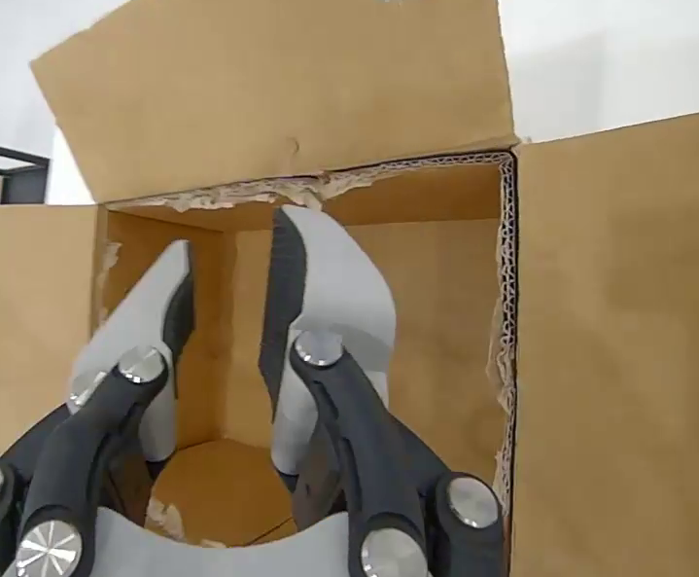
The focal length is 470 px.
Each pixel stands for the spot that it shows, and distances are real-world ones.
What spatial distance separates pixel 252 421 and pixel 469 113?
362 mm

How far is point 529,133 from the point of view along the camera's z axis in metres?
0.358

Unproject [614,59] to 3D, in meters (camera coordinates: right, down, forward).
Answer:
(0.177, -0.151, 0.333)

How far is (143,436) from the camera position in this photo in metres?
0.080

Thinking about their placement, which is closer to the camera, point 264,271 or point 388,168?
point 388,168

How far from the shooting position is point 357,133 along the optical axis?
0.746 ft

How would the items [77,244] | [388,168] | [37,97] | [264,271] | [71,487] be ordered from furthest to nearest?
[37,97] → [264,271] → [77,244] → [388,168] → [71,487]

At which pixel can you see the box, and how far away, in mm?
(691, 322), 179 mm

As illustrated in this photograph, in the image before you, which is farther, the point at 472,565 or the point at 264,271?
the point at 264,271

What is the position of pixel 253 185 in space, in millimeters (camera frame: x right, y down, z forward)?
(-61, -60, 276)

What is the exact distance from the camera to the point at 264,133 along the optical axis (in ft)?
0.810

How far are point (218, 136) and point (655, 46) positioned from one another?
291 mm

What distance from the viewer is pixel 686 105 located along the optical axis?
0.316m

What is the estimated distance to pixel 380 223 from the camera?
40.7 centimetres

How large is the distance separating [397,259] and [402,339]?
6.4 cm

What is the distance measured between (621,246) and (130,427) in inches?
7.10

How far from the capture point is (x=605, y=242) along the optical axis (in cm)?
19.2

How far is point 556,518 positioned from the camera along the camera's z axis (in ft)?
0.648
